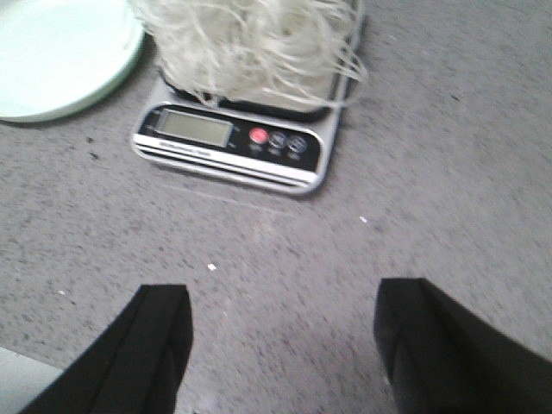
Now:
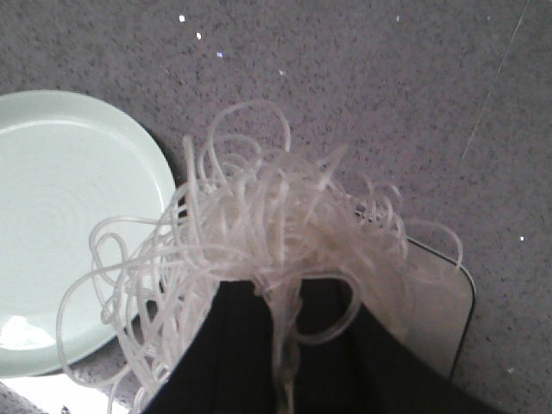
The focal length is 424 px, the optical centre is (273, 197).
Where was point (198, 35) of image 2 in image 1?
out of view
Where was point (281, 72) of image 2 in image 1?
out of view
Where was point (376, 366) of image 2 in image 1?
on the gripper
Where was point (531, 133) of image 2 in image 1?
out of view
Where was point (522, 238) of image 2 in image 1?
out of view
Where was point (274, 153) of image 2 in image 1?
out of view
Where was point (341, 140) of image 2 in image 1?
out of view
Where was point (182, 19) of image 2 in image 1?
out of view
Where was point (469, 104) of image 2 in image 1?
out of view
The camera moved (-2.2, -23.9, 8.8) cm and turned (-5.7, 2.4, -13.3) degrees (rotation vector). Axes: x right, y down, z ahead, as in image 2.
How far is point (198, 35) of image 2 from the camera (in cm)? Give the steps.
Same point in image 1: out of view, so can't triangulate
Depth ≈ 35.4 cm
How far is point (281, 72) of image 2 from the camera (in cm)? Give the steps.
Same point in image 1: out of view, so can't triangulate
Depth ≈ 34.9 cm
